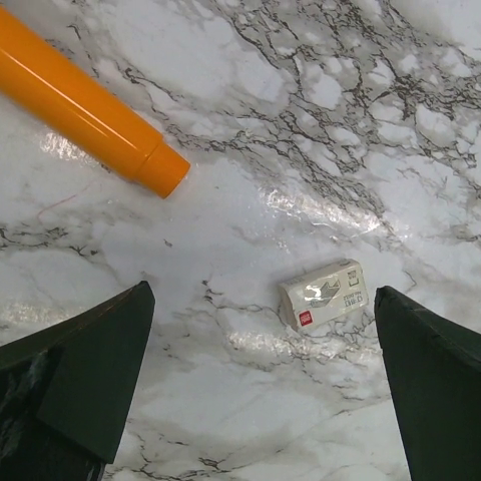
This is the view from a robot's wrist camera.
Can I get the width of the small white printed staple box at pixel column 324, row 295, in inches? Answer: about 1.3 inches
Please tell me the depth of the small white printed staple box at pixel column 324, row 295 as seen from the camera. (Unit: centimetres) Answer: about 25.5 centimetres
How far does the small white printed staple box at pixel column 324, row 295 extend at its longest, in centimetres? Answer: about 5.6 centimetres
